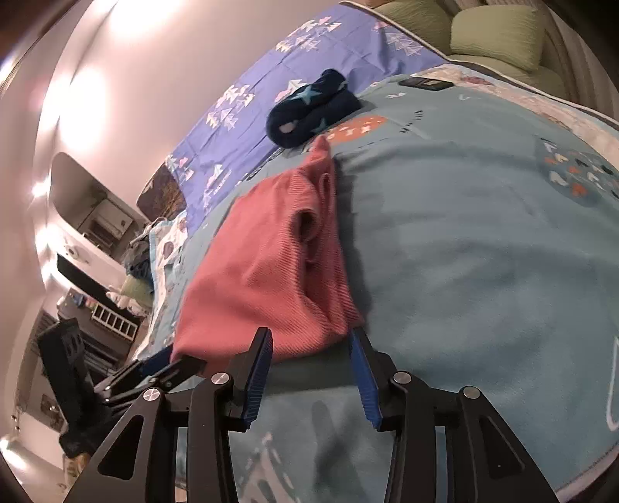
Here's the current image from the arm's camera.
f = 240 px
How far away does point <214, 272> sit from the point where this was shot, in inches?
8.2 in from the camera.
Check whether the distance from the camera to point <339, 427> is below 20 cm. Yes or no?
yes
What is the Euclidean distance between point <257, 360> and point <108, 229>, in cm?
Just about 402.8 cm.
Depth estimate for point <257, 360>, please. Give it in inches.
Maybe 3.7 in.
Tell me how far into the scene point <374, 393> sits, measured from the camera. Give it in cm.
I'd say 7.3 cm.
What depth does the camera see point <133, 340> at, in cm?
Its depth is about 313.3 cm.
